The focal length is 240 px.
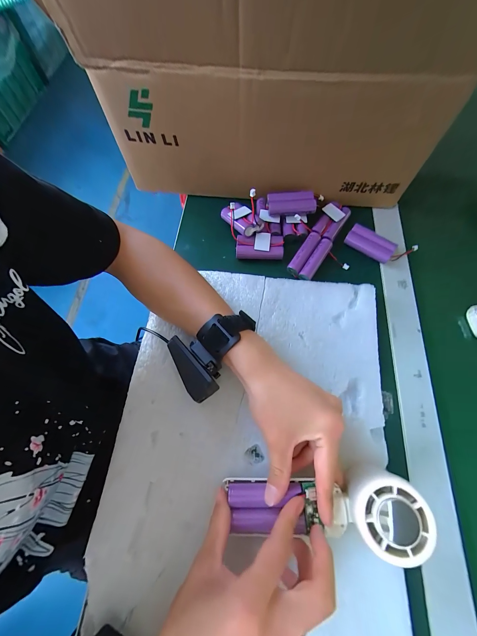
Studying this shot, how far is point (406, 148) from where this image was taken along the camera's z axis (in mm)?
381

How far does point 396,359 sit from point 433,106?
0.312 meters

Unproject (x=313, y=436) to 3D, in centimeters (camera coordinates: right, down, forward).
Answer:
(6.2, 9.8, 19.9)

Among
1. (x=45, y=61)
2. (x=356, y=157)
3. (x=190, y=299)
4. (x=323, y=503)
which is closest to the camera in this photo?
(x=323, y=503)

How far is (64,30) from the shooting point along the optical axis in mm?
221

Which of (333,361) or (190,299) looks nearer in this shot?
(190,299)

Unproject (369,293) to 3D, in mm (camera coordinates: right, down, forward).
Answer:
(166, -32, 306)

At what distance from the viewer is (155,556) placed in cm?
21.3

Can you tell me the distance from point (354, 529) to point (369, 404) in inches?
4.57

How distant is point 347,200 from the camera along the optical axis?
0.374 metres

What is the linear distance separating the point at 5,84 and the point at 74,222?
2.196m

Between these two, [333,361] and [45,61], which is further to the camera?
[45,61]

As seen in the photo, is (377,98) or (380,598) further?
(377,98)

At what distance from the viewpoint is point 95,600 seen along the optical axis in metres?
0.205

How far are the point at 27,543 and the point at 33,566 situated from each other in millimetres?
25

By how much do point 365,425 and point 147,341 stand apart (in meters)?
0.264

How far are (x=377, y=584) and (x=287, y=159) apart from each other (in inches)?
22.40

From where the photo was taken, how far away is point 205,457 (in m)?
0.245

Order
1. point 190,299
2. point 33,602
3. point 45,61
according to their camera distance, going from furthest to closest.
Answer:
point 45,61
point 33,602
point 190,299

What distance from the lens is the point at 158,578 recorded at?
209 mm

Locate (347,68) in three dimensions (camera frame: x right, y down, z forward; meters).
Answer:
(0.099, -0.228, 0.220)

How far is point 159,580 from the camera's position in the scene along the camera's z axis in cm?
20.8

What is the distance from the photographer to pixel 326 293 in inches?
12.29
